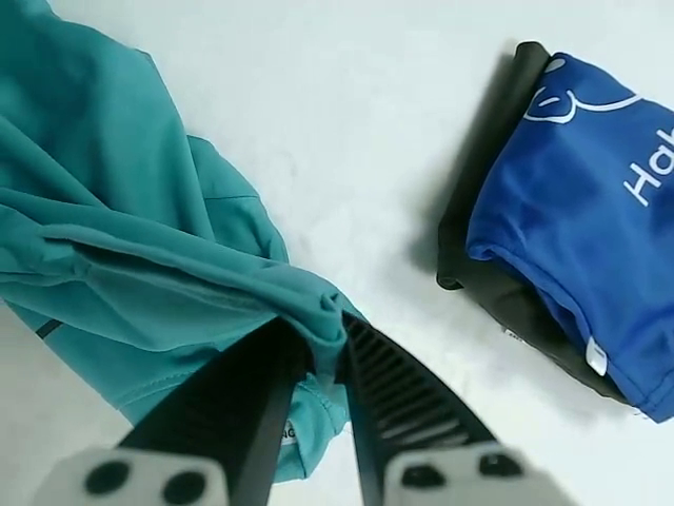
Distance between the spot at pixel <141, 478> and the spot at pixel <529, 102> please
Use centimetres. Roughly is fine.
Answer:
Close to 26 cm.
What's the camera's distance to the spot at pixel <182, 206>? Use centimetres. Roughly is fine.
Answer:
It's 20 cm away.
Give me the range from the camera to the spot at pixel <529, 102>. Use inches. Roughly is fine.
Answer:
Roughly 10 in from the viewpoint.
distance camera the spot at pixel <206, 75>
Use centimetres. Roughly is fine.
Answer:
Estimated at 24 cm.
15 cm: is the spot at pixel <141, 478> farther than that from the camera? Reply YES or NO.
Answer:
NO
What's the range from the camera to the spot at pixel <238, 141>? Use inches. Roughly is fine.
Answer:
Around 10 in.
